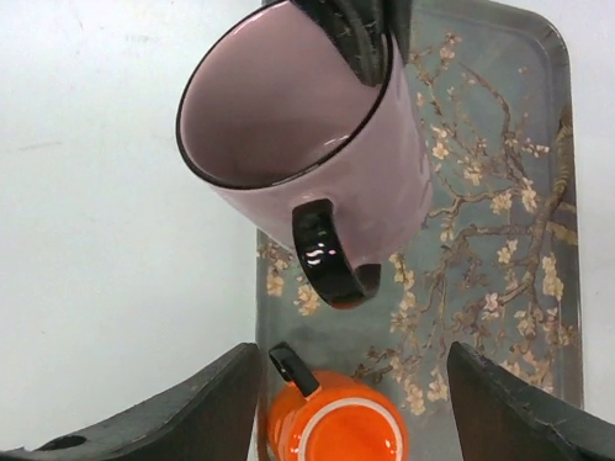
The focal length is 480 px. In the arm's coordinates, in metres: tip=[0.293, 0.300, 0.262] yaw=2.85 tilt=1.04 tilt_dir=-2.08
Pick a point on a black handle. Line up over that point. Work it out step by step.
Black handle: at (344, 286)
Going straight down, the gripper lands at: (249, 355)
Gap right in the picture ≈ 0.000 m
Gap up in the picture ≈ 0.023 m
Picture right, in the arm's axes = (cos(yaw), sin(yaw)) = (cos(2.85), sin(2.85)) = (-0.958, 0.287)
Picture up, in the arm's axes = (-sin(yaw), cos(yaw)) = (-0.287, -0.958)
Move = gap right * picture right + gap up * picture up = 0.000 * (-0.958, 0.287) + 0.023 * (-0.287, -0.958) = (-0.007, -0.022) m
Target = tip + move = (0.293, 0.300) + (-0.007, -0.022) = (0.286, 0.278) m
Distance to move = sqrt((-0.007)^2 + (-0.022)^2) = 0.023 m
Lined up before the move (within 0.02 m)? 0.023 >= 0.02, so no
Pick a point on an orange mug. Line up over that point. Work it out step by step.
Orange mug: at (335, 434)
Going straight down, the gripper lands at: (249, 355)
Gap right in the picture ≈ 0.044 m
Gap up in the picture ≈ -0.050 m
Picture right, in the arm's axes = (cos(yaw), sin(yaw)) = (cos(2.85), sin(2.85)) = (-0.958, 0.287)
Picture up, in the arm's axes = (-sin(yaw), cos(yaw)) = (-0.287, -0.958)
Move = gap right * picture right + gap up * picture up = 0.044 * (-0.958, 0.287) + (-0.050) * (-0.287, -0.958) = (-0.028, 0.061) m
Target = tip + move = (0.293, 0.300) + (-0.028, 0.061) = (0.265, 0.361) m
Distance to move = sqrt((-0.028)^2 + 0.061^2) = 0.067 m
Lined up before the move (within 0.02 m)? 0.067 >= 0.02, so no
